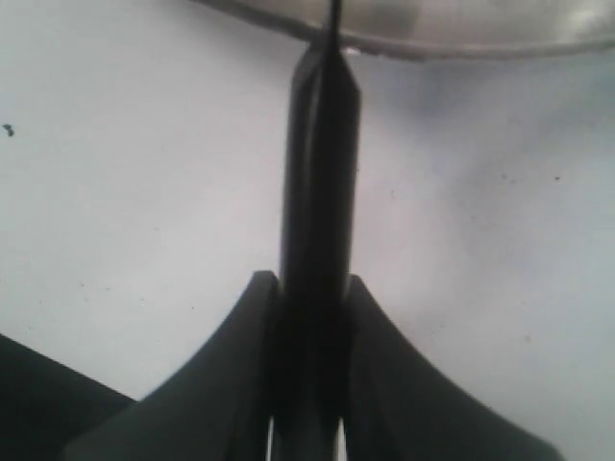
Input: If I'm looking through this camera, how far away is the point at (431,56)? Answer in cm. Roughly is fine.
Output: 12
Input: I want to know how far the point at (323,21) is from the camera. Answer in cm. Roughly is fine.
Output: 11
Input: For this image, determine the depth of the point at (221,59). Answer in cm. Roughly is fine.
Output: 12
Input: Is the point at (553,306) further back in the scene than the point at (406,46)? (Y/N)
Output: Y
